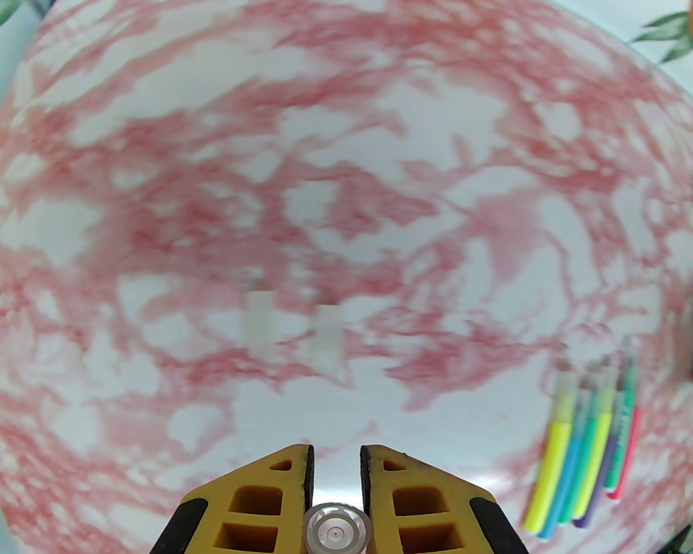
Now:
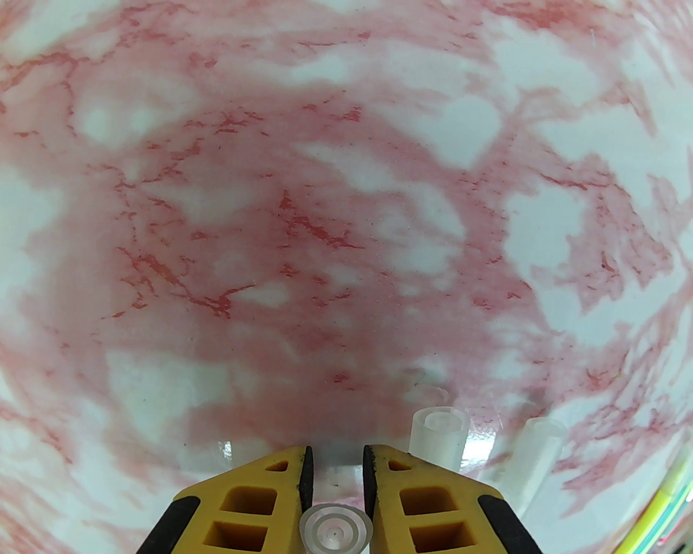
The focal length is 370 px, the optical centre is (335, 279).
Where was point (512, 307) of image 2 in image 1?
[294, 240]
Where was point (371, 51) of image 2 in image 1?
[225, 142]
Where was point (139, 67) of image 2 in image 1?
[137, 156]
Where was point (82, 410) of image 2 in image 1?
[99, 311]
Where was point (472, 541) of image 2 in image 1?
on the gripper
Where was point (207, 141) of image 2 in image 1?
[164, 185]
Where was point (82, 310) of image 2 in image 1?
[109, 257]
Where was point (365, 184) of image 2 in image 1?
[221, 195]
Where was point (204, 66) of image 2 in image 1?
[163, 156]
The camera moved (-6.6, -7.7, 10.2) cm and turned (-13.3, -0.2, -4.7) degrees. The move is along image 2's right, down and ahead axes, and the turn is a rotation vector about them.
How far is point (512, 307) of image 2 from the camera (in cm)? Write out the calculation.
Match in image 1: (294, 240)
Lens distortion: too large to triangulate
Estimated depth ≈ 9.0 cm
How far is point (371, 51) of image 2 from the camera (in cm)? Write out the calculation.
Match in image 1: (225, 142)
Lens distortion: too large to triangulate
Estimated depth ≈ 7.7 cm
